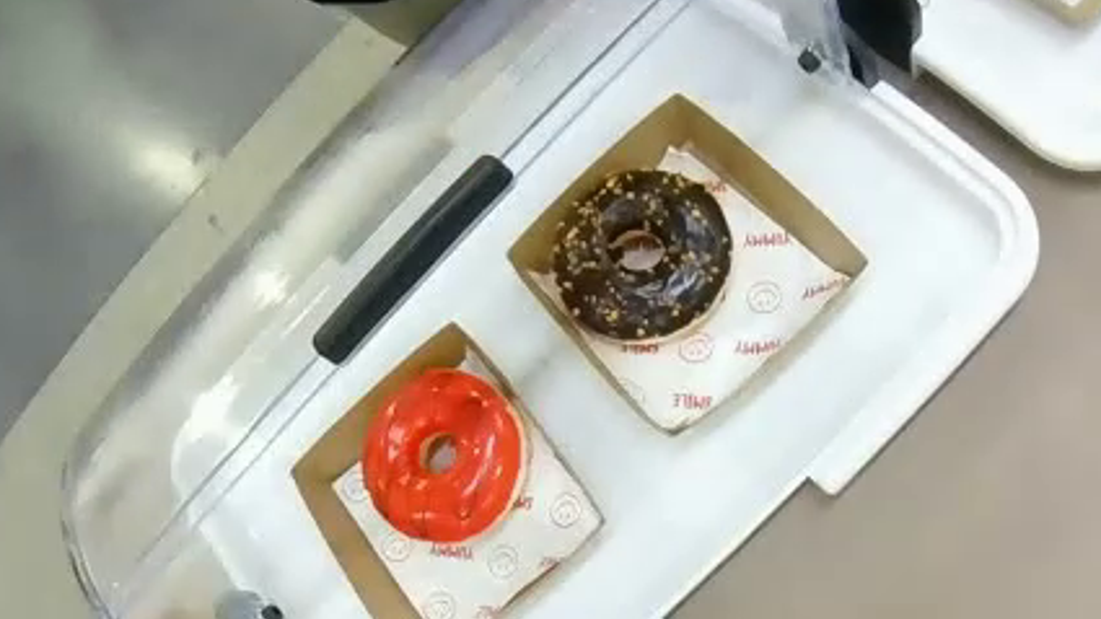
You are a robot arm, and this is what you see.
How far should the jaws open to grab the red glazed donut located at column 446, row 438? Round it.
approx. 9 centimeters
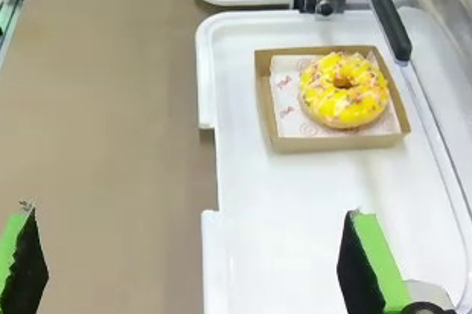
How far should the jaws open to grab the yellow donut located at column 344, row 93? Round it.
approx. 9 centimeters
